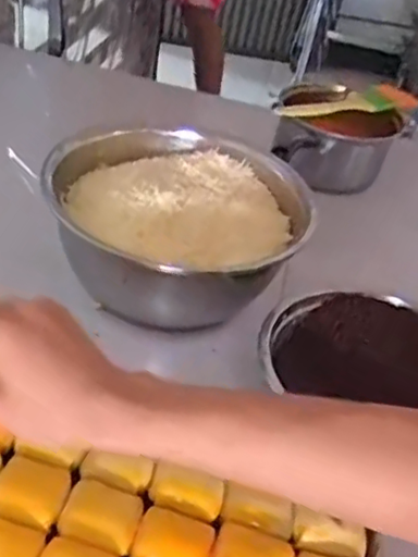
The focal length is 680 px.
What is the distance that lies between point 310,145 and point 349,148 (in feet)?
0.15

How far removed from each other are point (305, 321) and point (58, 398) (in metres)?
0.33

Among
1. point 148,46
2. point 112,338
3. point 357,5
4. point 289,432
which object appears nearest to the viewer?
point 289,432

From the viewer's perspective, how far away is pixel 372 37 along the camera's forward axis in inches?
107.36

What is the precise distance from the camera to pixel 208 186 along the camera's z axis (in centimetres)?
66.8

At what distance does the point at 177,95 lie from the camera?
108.0cm

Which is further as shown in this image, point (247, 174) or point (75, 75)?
point (75, 75)

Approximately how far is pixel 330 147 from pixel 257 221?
0.779 feet

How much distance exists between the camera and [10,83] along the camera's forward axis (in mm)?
1122

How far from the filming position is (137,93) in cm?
109.2

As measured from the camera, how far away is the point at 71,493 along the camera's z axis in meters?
0.45

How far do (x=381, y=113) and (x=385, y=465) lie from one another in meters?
0.62

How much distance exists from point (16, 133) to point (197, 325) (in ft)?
2.29

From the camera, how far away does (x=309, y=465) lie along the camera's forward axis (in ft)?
1.25

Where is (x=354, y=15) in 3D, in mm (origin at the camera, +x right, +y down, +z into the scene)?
(541, -986, 2642)

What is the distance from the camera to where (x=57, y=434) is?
0.39m

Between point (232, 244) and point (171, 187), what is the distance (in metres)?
0.09

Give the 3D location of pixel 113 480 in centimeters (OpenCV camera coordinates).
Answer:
(-6.6, 14.0, 46.6)

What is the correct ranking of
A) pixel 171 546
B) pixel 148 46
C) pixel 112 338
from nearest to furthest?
pixel 171 546 → pixel 112 338 → pixel 148 46

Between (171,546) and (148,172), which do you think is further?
(148,172)

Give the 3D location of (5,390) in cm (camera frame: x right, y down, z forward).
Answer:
(-11.5, 6.3, 37.7)

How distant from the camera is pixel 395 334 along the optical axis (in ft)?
2.13

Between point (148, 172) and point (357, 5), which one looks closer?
point (148, 172)
